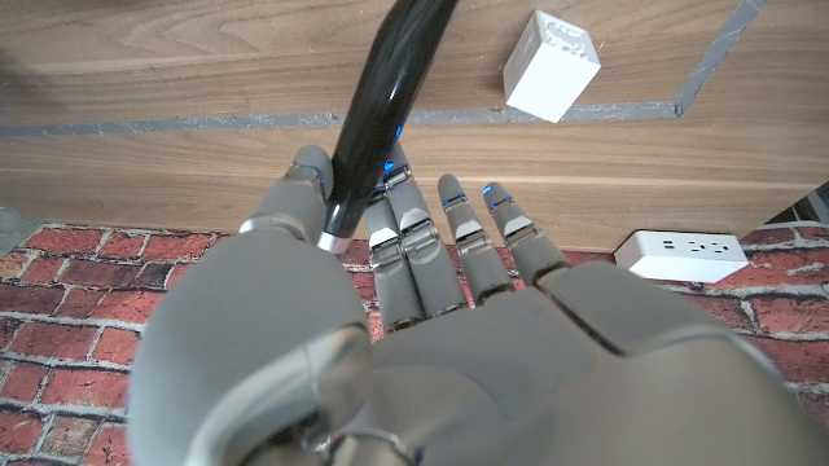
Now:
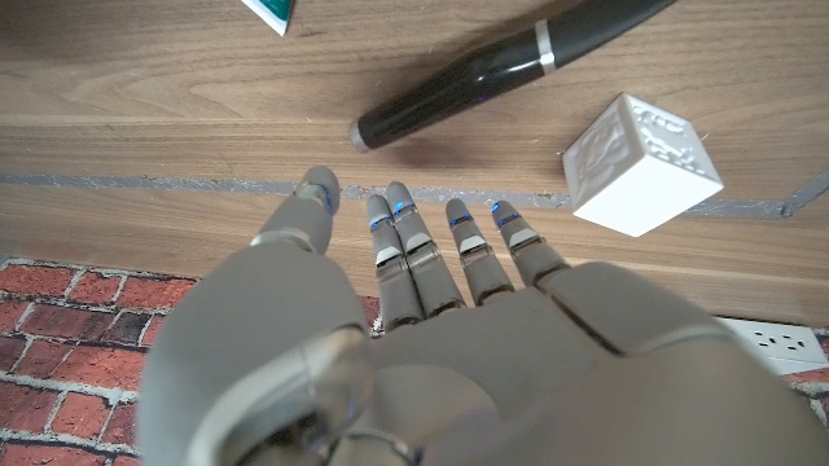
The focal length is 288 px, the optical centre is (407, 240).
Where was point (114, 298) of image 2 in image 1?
[139, 253]
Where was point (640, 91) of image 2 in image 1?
[548, 7]
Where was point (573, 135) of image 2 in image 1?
[507, 50]
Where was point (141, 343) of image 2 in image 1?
[166, 286]
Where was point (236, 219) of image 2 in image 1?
[250, 158]
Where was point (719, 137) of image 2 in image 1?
[612, 44]
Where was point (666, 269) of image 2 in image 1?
[606, 182]
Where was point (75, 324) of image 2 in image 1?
[107, 275]
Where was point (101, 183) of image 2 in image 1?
[139, 128]
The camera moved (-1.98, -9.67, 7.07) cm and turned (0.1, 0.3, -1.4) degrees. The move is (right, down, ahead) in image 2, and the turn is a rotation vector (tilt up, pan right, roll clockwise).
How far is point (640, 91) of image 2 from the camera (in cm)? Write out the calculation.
In image 1: (548, 7)
Lens distortion: small, but non-square pixels can throw off triangulation
Depth: about 17.8 cm
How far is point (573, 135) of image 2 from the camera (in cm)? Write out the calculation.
In image 1: (507, 50)
Lens distortion: small, but non-square pixels can throw off triangulation
Depth: about 20.9 cm
